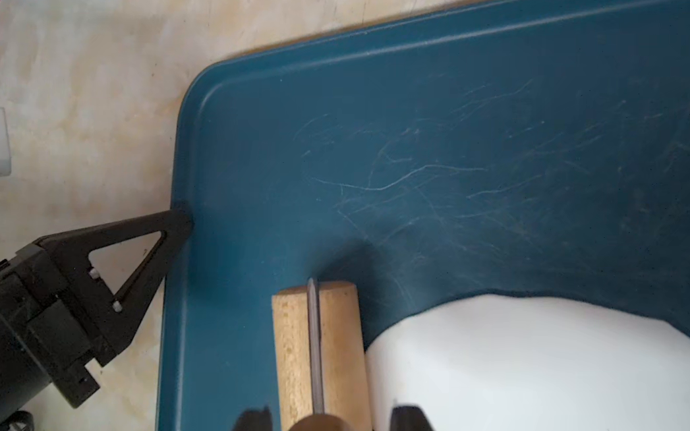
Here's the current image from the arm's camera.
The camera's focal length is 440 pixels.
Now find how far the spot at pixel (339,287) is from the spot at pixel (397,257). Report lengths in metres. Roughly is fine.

It comes to 0.03 metres.

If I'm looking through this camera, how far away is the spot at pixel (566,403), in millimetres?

Looks like 173 millimetres.

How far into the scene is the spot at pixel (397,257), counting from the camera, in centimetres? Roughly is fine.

It's 21 centimetres away.

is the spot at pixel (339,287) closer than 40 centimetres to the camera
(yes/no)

yes

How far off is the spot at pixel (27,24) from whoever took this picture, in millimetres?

Around 421 millimetres.

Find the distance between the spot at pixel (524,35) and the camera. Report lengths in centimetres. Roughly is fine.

It's about 19 centimetres away.

